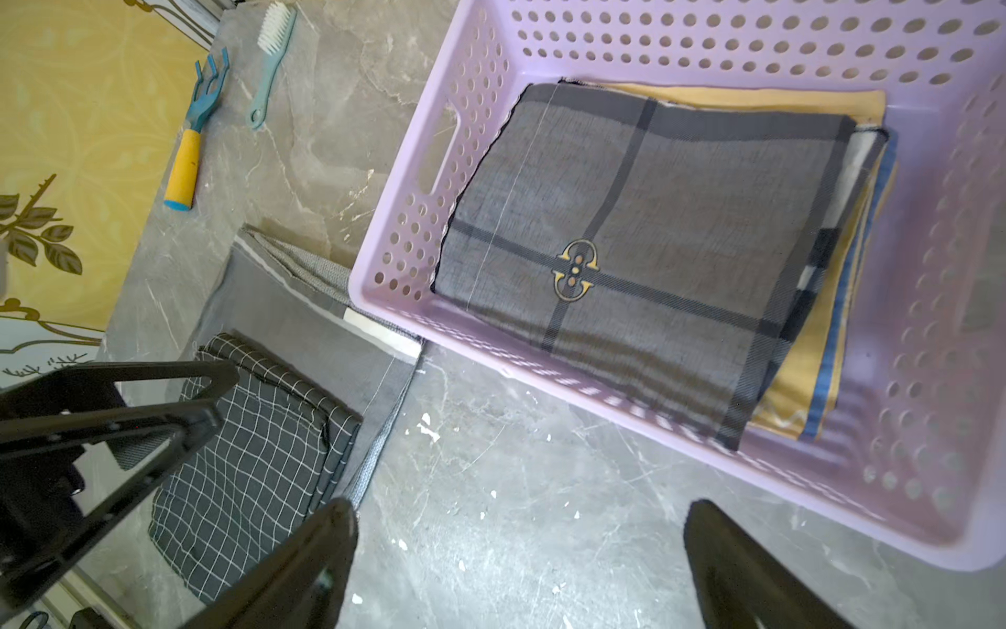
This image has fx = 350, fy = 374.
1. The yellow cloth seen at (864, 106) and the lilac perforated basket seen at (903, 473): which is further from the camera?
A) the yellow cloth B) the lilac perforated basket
A
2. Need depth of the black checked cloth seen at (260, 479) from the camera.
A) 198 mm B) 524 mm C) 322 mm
C
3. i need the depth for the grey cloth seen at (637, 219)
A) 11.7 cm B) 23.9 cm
B
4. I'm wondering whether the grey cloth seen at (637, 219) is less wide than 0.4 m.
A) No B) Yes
B
